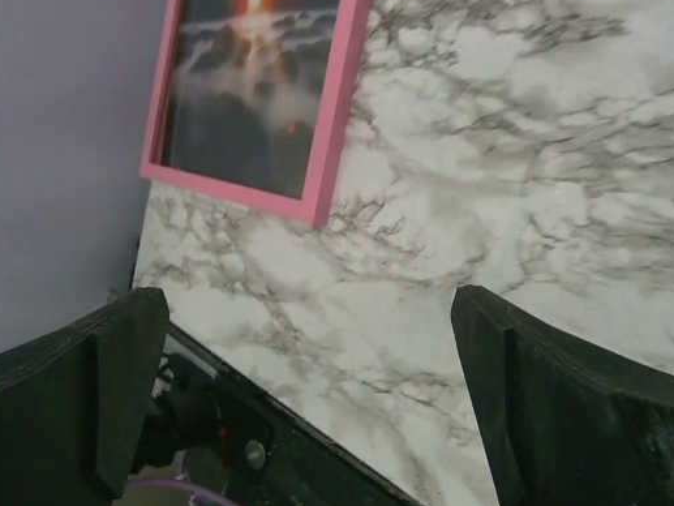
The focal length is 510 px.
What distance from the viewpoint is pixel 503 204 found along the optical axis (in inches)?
14.97

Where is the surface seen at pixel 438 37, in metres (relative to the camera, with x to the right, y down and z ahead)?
(0.084, -0.179, 0.416)

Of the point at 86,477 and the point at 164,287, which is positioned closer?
the point at 86,477

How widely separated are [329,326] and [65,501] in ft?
1.311

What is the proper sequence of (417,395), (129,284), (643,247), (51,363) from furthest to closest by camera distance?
(129,284) > (417,395) > (643,247) > (51,363)

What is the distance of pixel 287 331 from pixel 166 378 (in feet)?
0.731

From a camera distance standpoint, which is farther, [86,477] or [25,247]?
[25,247]

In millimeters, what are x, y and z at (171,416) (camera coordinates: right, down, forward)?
(-170, 167, 526)

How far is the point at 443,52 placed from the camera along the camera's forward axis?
414 millimetres

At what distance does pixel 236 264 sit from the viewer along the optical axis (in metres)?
0.580

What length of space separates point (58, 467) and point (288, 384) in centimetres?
44.2

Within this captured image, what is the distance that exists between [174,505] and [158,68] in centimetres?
56.6

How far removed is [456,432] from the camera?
0.402 meters

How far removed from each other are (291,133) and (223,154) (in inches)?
4.51

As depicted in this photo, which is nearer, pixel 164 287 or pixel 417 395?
pixel 417 395

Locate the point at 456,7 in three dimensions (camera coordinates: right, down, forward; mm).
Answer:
(97, -199, 406)

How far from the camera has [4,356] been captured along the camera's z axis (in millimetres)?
93

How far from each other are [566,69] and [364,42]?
0.190 meters

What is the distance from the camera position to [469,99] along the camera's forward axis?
398mm

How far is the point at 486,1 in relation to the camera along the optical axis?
390mm

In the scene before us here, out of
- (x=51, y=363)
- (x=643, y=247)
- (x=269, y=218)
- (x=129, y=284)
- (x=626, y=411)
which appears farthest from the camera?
(x=129, y=284)

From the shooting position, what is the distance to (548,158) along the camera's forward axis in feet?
1.179

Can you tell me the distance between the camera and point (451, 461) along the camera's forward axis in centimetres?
40.5
